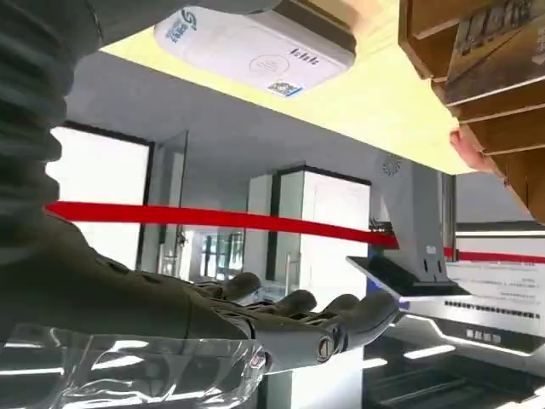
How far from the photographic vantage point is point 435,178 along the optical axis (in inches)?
60.51

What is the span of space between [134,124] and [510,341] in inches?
305.22

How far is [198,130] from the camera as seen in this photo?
2.928 m

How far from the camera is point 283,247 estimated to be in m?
3.789

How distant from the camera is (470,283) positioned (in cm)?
759.1

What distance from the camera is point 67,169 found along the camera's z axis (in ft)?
9.598

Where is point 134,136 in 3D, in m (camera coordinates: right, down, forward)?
(-1.150, -0.570, 3.206)

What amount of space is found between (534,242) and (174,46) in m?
8.082

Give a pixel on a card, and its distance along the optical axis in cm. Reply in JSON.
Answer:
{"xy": [541, 38], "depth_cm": 9.3}

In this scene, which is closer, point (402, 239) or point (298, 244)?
point (402, 239)

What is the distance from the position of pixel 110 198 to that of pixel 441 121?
3098 millimetres

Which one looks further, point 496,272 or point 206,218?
point 496,272

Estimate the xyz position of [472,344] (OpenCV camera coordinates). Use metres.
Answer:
(4.259, 2.991, 7.407)

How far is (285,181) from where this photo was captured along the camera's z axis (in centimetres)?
398.6

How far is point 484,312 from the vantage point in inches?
287.31

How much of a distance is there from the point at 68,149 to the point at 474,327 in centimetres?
796.5

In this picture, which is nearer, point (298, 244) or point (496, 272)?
point (298, 244)

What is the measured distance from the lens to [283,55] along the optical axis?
0.254 meters
